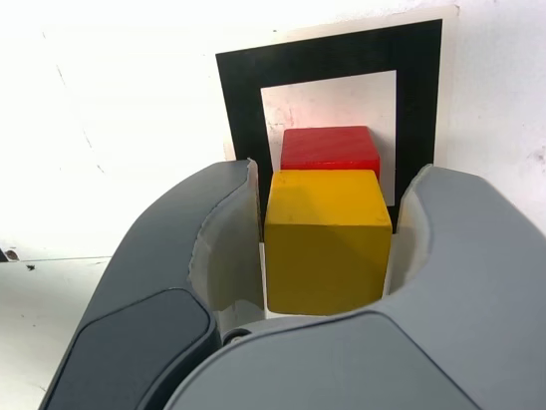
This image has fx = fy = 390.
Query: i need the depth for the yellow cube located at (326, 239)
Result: It's roughly 12.4 centimetres from the lens.
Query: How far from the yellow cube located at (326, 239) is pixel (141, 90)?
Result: Around 12.3 centimetres, point to point.
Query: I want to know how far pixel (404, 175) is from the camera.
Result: It's about 20.0 centimetres away.
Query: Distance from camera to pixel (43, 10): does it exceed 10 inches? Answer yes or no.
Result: no
